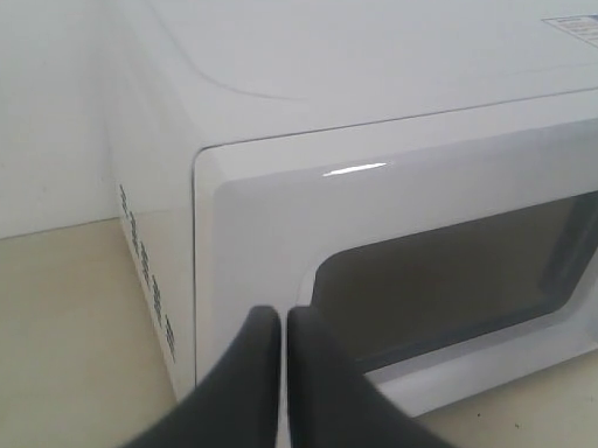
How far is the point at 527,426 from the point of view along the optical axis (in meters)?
0.46

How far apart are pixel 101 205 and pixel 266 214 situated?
0.41 m

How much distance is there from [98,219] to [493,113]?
1.515ft

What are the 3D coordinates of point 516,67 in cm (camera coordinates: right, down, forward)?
(12.0, -8.6, 32.0)

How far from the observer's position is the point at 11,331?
0.50 m

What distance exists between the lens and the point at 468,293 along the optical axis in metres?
0.37

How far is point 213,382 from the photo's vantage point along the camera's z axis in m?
0.08

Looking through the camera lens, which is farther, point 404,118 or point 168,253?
point 168,253

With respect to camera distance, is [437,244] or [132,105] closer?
[437,244]

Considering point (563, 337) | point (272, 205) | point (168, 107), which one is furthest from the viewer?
point (563, 337)

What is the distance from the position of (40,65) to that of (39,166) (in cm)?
10.1

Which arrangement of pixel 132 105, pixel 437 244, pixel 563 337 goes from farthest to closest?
1. pixel 563 337
2. pixel 132 105
3. pixel 437 244

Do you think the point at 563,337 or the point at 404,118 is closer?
the point at 404,118

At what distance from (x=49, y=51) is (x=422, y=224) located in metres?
0.38

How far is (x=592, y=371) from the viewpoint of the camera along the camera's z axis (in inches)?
20.09

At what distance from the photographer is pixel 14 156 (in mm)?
534

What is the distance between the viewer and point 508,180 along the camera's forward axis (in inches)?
10.95

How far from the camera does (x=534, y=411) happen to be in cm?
47.2

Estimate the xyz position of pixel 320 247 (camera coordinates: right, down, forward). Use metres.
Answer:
(0.010, 0.011, 0.262)

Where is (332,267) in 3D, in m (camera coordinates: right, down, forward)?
(0.016, 0.021, 0.281)

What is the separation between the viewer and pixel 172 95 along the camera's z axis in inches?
10.89

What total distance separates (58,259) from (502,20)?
0.46 meters

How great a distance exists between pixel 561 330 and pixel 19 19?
1.611 ft
